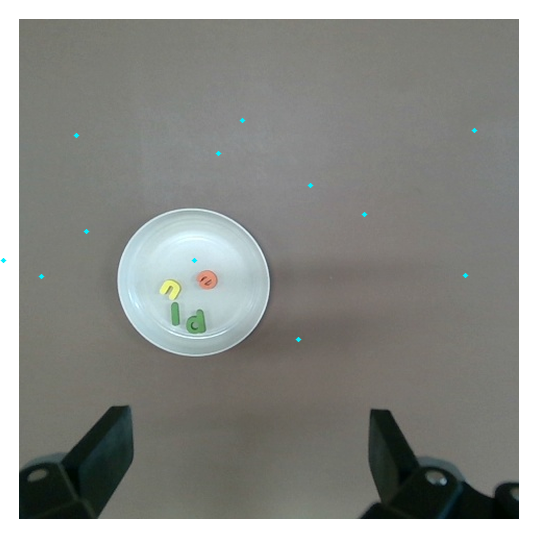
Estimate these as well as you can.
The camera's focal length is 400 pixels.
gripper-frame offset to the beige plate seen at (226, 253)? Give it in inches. 2.3 in to the left; 1.5 in up; 15.4 in forward
